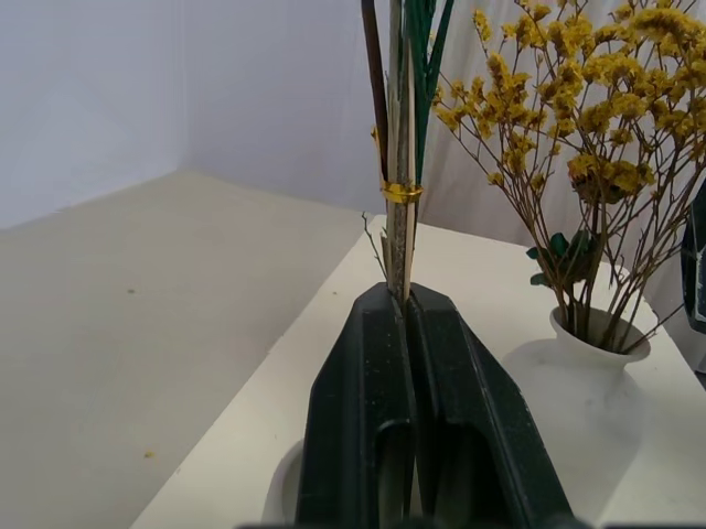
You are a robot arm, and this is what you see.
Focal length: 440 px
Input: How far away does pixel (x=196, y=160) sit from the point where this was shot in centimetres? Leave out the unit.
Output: 80.7
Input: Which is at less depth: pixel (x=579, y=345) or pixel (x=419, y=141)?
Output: pixel (x=419, y=141)
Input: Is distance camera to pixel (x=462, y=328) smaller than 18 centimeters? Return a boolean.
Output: True
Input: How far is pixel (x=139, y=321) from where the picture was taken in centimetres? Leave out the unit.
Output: 39.8
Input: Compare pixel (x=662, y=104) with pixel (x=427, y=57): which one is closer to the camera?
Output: pixel (x=427, y=57)
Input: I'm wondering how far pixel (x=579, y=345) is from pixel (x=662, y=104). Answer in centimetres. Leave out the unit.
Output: 13.2
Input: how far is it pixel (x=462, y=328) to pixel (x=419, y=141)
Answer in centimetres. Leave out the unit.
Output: 3.6
